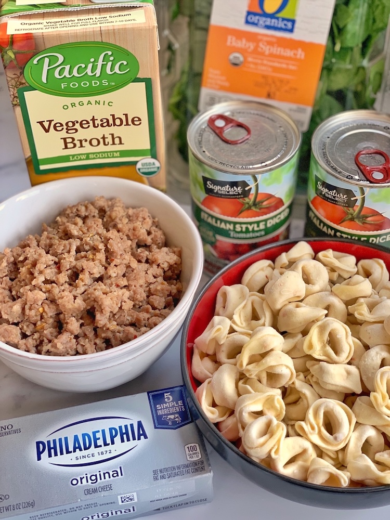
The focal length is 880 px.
Edge to edge, the green label on can seen at 239,209 spans 7.7 cm.
The width across the can of diced tomatoes seen at 242,177 works out to 7.0 cm.
The estimate for the length of the silver can lid seen at 243,137 is 7.6 cm.
When the can of diced tomatoes seen at 242,177 is compared to the pacific foods logo seen at 81,68, the one with the greater longest dimension is the can of diced tomatoes.
The pacific foods logo seen at 81,68 appears at a camera distance of 54.8 cm.
